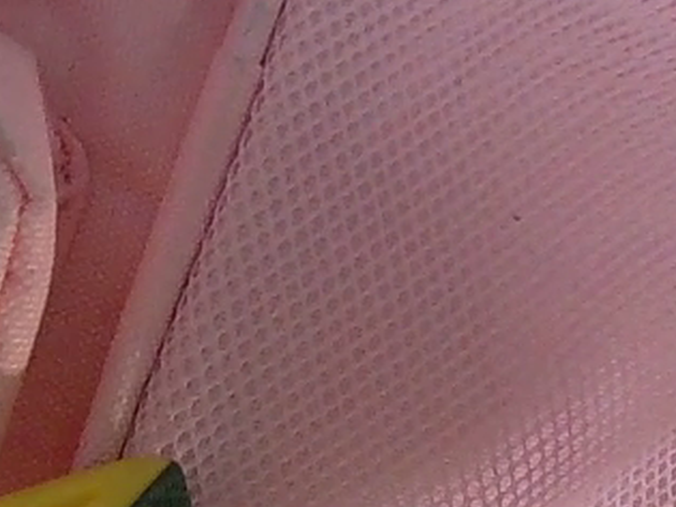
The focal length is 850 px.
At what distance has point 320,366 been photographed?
3.84 inches

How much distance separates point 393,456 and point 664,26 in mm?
64

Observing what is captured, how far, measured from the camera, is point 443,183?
99 mm

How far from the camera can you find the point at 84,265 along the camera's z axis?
0.325 ft

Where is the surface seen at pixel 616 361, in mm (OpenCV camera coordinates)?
(36, 14, 107)

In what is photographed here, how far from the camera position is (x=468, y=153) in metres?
0.099

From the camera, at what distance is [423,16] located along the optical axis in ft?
0.316

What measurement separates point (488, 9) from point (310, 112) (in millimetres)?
25

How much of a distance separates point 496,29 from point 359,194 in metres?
0.026

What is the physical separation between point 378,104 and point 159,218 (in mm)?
27

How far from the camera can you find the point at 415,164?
0.098 metres

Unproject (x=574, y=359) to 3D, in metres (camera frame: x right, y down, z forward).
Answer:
(0.030, 0.013, 0.105)

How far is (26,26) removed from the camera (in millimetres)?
95

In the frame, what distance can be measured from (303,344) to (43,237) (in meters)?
0.030

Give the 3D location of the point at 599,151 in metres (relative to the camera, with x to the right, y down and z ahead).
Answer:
(0.033, -0.013, 0.104)

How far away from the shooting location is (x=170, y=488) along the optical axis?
3.56 inches

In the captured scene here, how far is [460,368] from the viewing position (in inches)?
4.00
